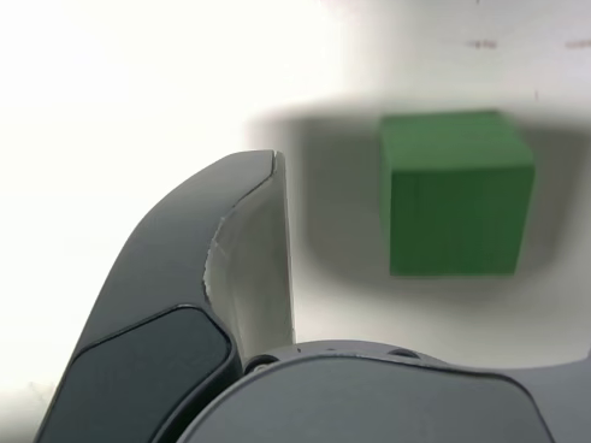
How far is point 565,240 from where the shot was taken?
18.9 cm

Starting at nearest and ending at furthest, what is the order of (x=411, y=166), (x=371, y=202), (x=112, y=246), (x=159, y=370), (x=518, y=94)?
1. (x=159, y=370)
2. (x=411, y=166)
3. (x=518, y=94)
4. (x=371, y=202)
5. (x=112, y=246)

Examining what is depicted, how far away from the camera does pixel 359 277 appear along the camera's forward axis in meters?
0.208

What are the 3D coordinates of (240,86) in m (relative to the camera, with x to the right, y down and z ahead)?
(-0.019, -0.047, 0.162)

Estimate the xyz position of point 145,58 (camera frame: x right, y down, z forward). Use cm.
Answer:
(-5.2, -5.7, 15.8)

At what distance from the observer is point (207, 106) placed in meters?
0.167

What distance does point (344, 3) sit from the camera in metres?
0.144

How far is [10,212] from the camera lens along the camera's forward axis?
0.664ft

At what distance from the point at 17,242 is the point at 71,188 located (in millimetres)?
47

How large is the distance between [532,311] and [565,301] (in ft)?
0.044

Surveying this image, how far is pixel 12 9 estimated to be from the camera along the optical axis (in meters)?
0.151

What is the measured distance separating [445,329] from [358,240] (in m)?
0.066

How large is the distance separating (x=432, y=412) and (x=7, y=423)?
0.337m

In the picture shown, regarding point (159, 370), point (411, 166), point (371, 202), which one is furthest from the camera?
point (371, 202)

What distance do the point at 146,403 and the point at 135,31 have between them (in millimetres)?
131

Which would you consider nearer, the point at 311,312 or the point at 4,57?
the point at 4,57

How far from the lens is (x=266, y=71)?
158 mm

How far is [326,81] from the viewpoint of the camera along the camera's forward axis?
15.8 cm

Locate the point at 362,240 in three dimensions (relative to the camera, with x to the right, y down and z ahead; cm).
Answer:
(2.8, 0.8, 19.6)

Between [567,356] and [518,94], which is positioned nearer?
[518,94]

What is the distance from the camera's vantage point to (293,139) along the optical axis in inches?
6.77

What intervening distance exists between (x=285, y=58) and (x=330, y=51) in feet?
0.049

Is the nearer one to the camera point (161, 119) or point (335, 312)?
point (161, 119)
